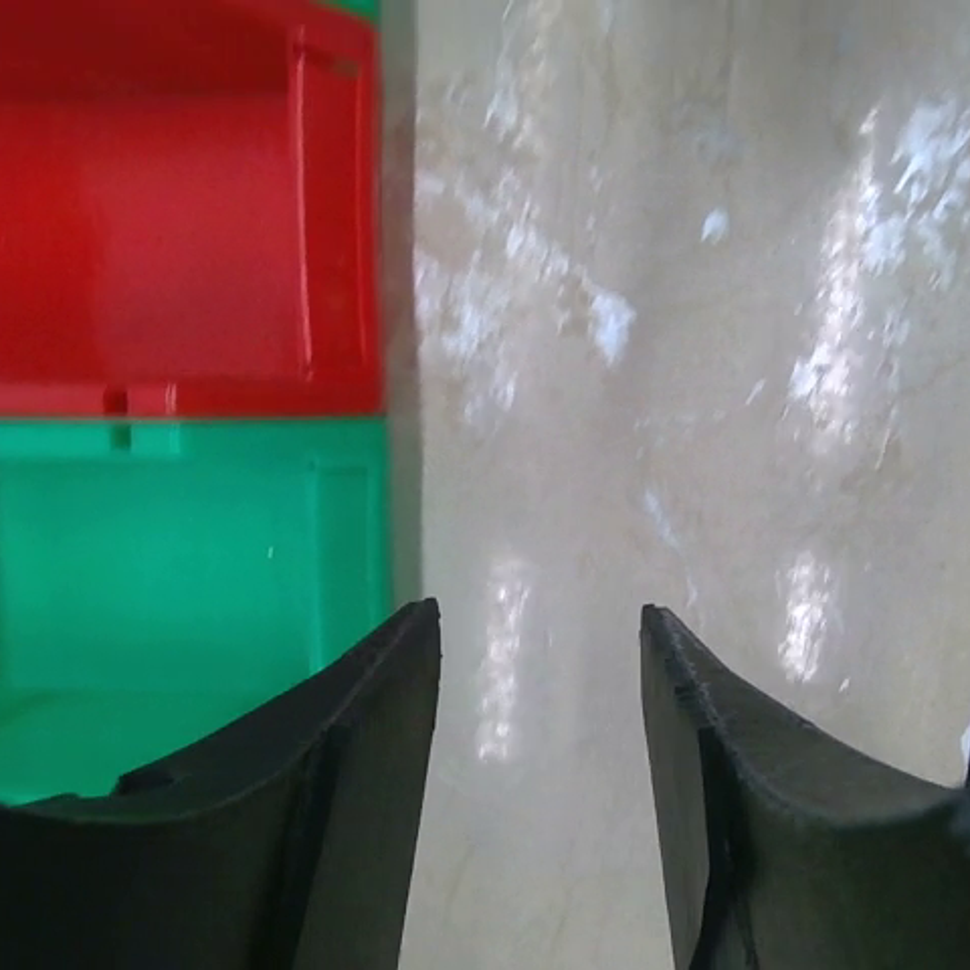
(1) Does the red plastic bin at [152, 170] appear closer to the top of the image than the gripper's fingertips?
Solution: Yes
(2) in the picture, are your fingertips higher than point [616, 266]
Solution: No
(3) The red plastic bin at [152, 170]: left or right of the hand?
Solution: Left
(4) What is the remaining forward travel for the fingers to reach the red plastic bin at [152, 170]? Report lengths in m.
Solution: Around 0.190 m
